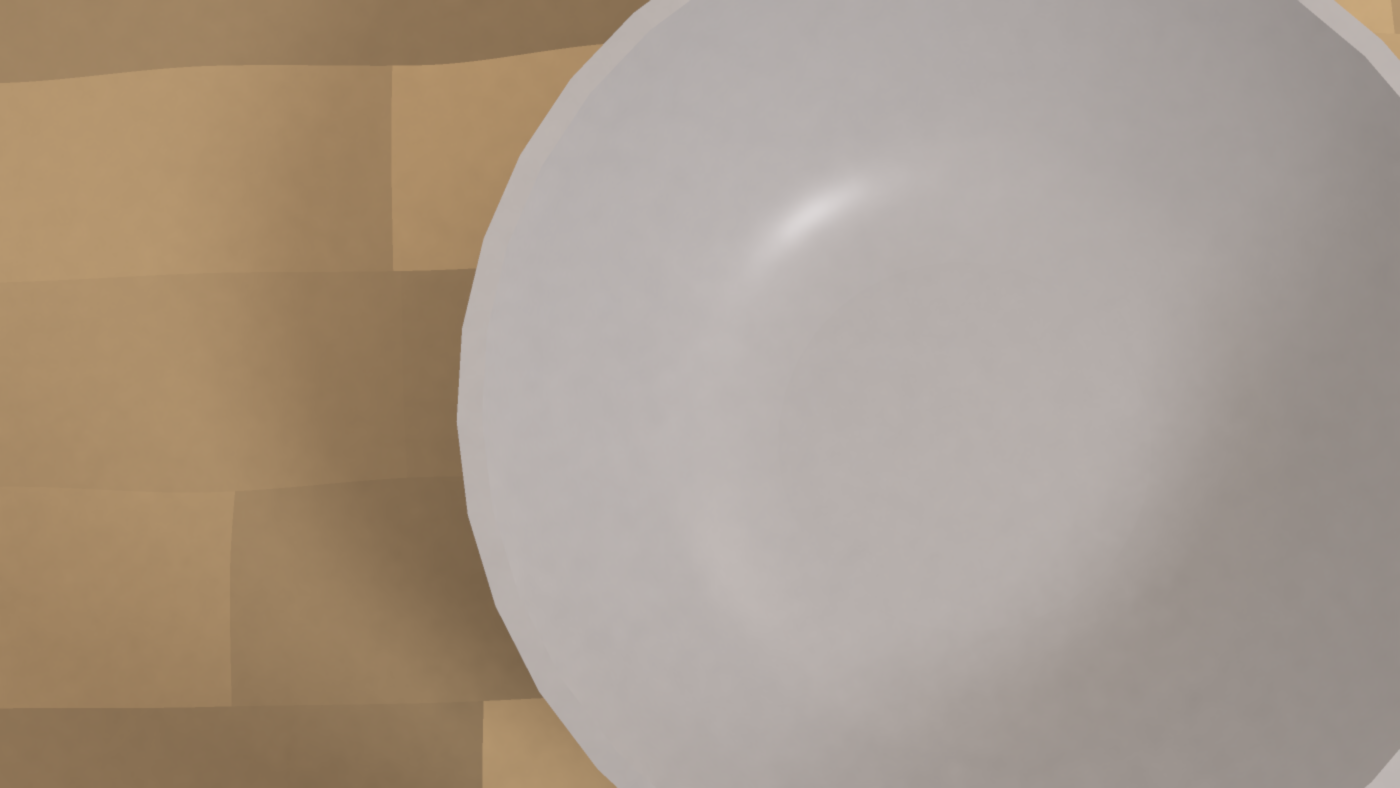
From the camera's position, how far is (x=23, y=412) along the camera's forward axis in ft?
1.049

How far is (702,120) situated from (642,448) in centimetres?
4.4

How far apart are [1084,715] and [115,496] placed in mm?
135

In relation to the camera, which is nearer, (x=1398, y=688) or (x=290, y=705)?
(x=1398, y=688)

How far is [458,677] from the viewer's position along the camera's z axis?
1.027ft

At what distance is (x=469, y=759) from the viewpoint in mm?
311

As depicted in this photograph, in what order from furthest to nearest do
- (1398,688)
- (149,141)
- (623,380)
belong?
(149,141) → (623,380) → (1398,688)

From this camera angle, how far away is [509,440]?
0.284 meters

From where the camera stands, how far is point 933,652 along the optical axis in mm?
309

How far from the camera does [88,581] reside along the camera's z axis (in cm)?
31.6

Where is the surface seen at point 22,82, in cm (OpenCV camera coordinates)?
(-9.6, -4.4, 32.8)

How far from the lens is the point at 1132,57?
0.304 metres

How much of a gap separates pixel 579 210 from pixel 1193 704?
0.334 feet

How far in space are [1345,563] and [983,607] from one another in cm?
4.7

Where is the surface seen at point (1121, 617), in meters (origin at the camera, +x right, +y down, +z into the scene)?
(0.057, 0.030, 0.310)

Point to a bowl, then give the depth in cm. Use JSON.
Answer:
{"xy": [953, 396], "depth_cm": 31.5}

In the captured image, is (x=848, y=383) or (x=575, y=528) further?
(x=848, y=383)

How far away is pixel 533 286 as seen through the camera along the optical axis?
288 mm
